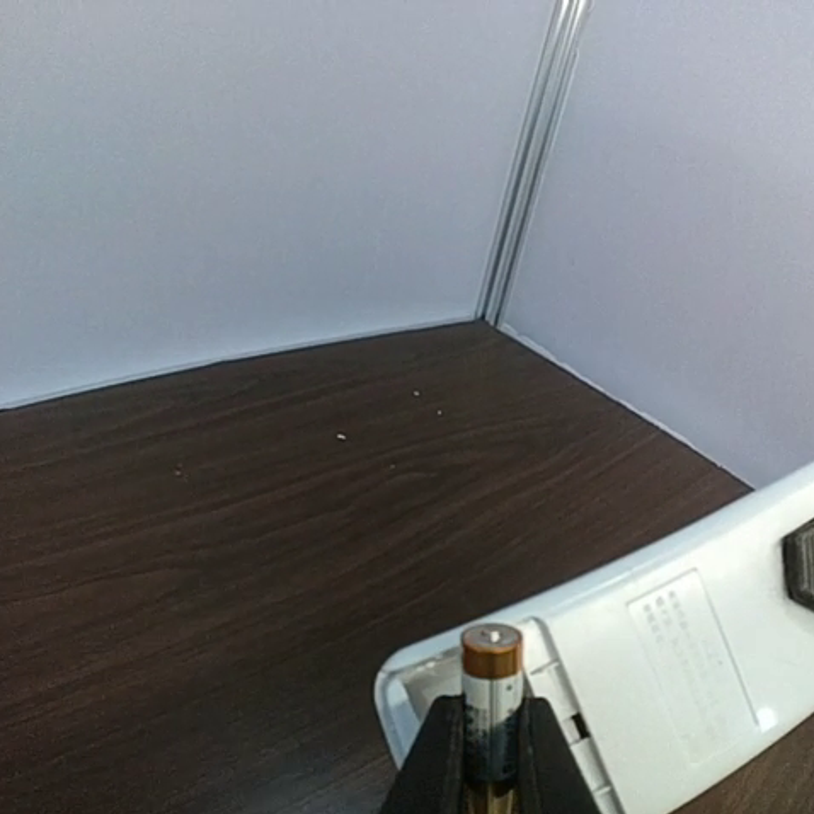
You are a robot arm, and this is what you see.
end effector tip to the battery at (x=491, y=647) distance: 0.02 m
